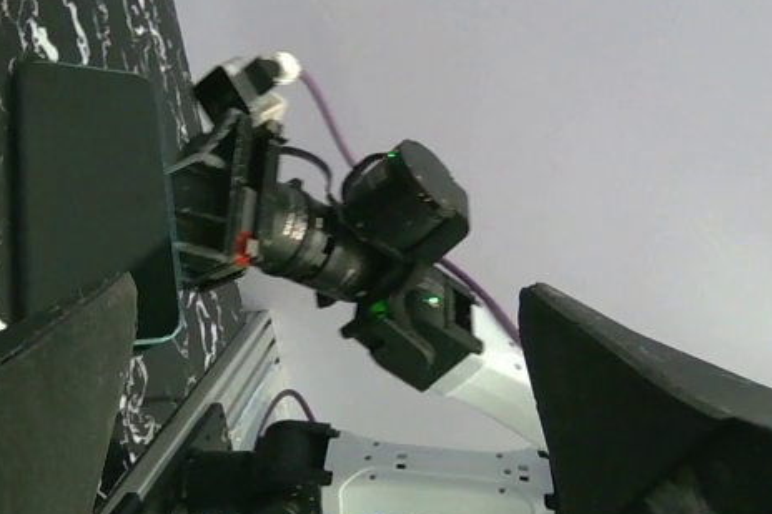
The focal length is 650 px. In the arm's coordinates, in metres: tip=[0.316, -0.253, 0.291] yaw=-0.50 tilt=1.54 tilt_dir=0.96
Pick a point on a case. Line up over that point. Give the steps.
Case: at (87, 197)
Spot straight below the gripper: left of the image
Offset right in the image: about 0.082 m
Offset up in the image: about 0.109 m
Image right, in the arm's axes = (cos(yaw), sin(yaw)) = (cos(-0.50), sin(-0.50)) = (0.878, -0.479)
Image up, in the arm's axes = (-sin(yaw), cos(yaw)) = (0.479, 0.878)
Move = offset right * image right + offset up * image up = 0.082 * (0.878, -0.479) + 0.109 * (0.479, 0.878) = (0.124, 0.056) m
Goal = tip + move = (0.316, -0.253) + (0.124, 0.056) = (0.440, -0.197) m
Distance to move = sqrt(0.124^2 + 0.056^2) = 0.136 m
Already lined up (within 0.02 m)? 0.136 >= 0.02, so no
